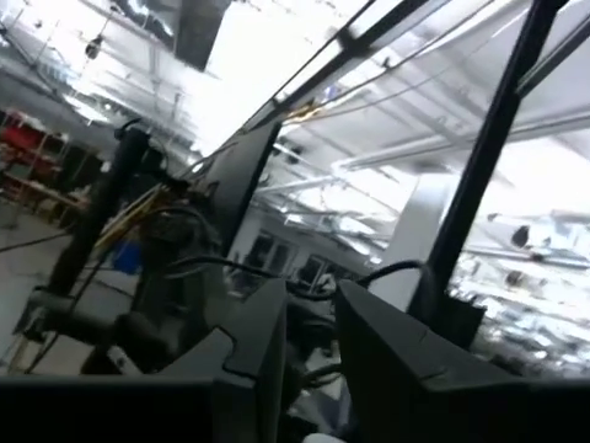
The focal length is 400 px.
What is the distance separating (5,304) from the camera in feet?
9.67

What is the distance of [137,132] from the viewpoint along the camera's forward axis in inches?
33.48

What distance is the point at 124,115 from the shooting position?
465.0cm

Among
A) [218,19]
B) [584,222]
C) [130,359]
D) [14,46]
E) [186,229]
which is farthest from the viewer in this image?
[14,46]

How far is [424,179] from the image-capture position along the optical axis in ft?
14.72

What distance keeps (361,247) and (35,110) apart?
418.5cm

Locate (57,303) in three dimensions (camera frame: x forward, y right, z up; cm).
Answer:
(76.6, -47.6, -16.3)

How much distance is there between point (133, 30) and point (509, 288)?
4890mm

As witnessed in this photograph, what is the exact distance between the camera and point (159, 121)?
470.7cm

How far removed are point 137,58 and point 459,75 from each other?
328.2cm

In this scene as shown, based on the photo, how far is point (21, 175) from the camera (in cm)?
442.0

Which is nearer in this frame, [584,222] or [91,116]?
[584,222]

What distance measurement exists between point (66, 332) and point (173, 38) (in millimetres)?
3503

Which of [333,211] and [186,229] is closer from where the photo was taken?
[186,229]

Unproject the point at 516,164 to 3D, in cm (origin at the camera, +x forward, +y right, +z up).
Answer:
(350.9, 190.3, 49.1)

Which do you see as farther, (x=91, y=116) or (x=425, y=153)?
(x=91, y=116)

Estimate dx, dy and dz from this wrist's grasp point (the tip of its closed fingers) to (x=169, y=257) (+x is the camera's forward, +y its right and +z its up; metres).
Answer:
(0.435, -0.180, -0.030)

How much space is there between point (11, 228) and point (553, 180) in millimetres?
5814

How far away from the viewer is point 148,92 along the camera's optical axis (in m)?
4.65

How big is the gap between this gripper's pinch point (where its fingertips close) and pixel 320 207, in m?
4.83

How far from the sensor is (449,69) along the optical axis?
2862 mm

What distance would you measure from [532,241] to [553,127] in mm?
1830

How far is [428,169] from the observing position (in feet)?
14.35

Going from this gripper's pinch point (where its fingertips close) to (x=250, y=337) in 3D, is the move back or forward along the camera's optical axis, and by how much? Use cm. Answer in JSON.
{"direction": "back", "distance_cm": 3.8}

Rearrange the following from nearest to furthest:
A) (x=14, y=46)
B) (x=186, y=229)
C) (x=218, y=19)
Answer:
(x=186, y=229), (x=218, y=19), (x=14, y=46)

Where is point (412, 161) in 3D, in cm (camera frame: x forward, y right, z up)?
(431.6, 124.4, 63.5)

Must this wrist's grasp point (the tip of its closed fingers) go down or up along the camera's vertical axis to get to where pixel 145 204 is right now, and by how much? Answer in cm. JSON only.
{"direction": "up", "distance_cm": 6.9}
